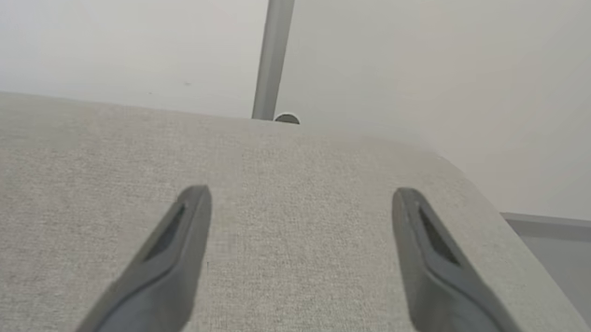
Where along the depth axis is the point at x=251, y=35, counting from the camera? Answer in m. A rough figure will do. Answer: ~0.60 meters
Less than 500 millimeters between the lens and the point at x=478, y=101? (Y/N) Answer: N
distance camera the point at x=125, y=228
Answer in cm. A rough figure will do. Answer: ~29 centimeters
